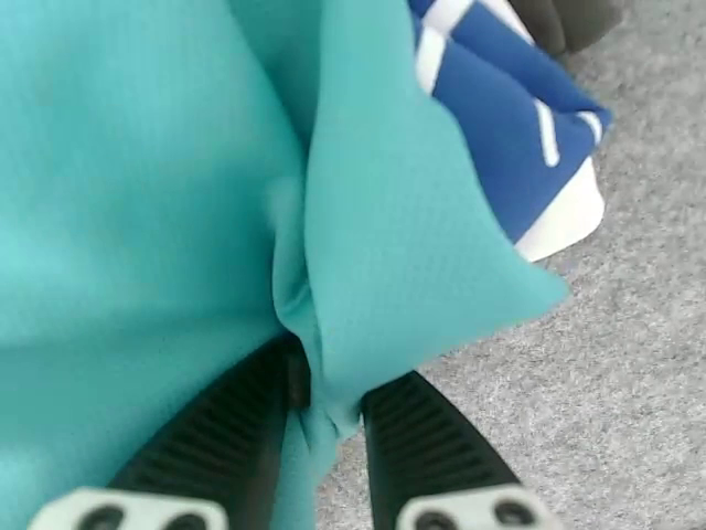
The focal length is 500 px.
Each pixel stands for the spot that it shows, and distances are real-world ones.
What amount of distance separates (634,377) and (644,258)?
0.050 meters

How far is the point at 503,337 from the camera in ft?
0.589

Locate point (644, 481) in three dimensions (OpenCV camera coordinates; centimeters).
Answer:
(11.8, 9.1, 21.0)

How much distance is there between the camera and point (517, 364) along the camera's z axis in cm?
18.5

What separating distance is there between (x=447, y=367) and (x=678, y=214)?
91 mm

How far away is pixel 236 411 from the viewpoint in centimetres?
9.8

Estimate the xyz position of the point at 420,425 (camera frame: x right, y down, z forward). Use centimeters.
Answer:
(1.1, 3.1, 9.8)

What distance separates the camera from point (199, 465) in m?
0.083

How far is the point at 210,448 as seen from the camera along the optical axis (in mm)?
87

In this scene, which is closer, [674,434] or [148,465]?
[148,465]

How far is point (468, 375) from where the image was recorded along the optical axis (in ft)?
0.616

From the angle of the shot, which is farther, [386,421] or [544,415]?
[544,415]

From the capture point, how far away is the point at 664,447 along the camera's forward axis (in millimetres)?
201

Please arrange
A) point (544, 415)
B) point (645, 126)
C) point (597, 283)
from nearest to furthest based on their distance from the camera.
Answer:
point (645, 126), point (597, 283), point (544, 415)

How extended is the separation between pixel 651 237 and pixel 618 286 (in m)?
0.019

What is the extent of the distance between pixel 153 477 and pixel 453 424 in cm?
5.4

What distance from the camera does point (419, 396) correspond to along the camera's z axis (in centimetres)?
10.7

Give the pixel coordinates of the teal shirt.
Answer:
(145,199)
